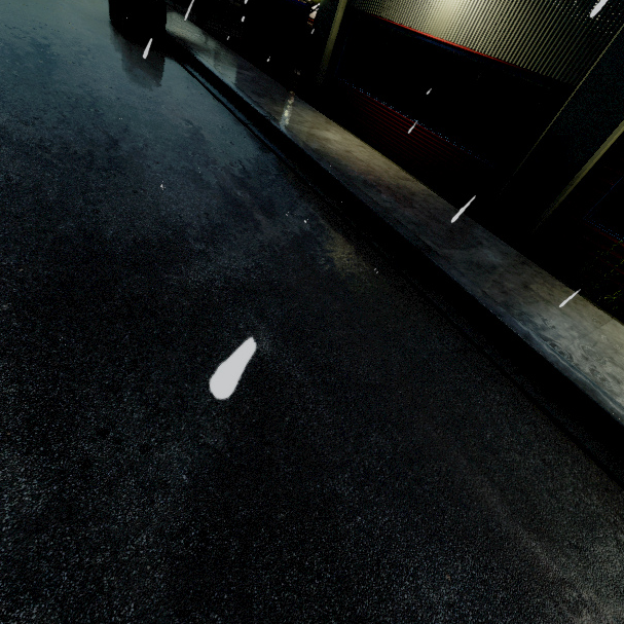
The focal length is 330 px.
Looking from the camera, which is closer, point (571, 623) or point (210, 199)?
point (571, 623)

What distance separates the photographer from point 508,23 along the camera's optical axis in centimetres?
642

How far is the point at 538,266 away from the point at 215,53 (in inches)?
480

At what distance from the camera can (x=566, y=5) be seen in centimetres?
573

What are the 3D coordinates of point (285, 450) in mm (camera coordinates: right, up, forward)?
(-177, -916, 2151)

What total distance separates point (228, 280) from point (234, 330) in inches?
26.6

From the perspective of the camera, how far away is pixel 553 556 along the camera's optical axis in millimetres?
2260

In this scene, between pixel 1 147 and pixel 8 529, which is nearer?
pixel 8 529

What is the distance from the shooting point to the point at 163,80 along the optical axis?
7.74m

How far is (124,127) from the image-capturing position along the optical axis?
5.03m

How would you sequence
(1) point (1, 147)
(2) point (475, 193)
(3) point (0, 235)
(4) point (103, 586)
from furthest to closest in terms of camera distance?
(2) point (475, 193)
(1) point (1, 147)
(3) point (0, 235)
(4) point (103, 586)

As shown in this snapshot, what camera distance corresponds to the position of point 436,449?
2.58 m

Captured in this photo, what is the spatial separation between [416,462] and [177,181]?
169 inches

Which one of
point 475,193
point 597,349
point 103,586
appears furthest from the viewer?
point 475,193

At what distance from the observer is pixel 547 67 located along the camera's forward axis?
6049 millimetres

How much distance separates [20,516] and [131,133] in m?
5.25

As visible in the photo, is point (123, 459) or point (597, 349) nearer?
point (123, 459)

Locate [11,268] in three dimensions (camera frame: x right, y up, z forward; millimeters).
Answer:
(-2280, 326, 2456)

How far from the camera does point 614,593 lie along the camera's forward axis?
2216 millimetres

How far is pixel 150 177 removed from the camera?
4.19m

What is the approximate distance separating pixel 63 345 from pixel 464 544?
2.92 m

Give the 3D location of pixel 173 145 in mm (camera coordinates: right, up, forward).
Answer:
(-2186, 2617, 5171)

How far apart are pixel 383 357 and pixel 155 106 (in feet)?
21.1
